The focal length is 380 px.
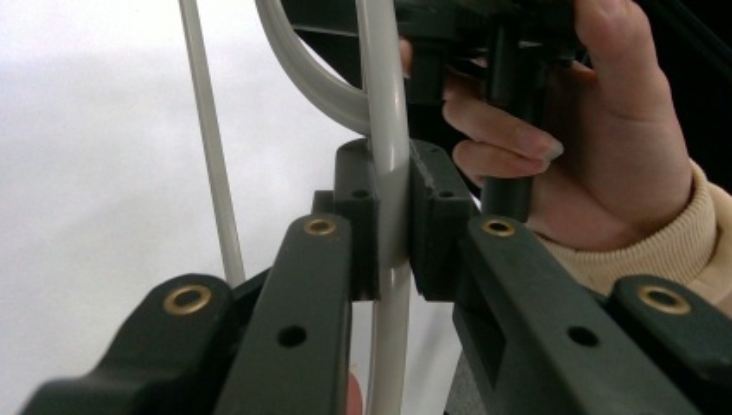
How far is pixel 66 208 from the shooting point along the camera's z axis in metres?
0.200

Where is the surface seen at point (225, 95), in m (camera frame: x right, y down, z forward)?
(-0.127, -0.100, 0.336)

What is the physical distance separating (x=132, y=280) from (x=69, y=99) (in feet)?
0.451

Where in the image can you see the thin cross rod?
(208, 130)

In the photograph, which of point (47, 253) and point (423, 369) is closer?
point (47, 253)

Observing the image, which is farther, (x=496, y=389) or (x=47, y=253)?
(x=47, y=253)

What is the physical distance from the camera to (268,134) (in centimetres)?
33.8

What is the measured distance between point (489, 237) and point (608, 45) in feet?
0.381

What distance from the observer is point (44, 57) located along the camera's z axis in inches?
9.84

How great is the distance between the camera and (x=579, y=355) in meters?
0.049

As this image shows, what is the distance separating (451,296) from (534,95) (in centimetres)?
13.4

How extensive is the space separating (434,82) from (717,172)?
120.9 cm

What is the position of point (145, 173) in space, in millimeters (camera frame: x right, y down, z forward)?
(-142, -22, 241)

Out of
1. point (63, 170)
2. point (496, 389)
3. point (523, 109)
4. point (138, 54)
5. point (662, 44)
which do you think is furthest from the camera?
point (662, 44)

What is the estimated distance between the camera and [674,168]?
171mm

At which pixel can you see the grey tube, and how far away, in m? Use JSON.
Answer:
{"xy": [387, 130], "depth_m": 0.101}

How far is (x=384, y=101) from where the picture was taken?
10.1 centimetres

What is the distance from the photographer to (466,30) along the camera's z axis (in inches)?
6.68

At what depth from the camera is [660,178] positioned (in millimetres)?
174
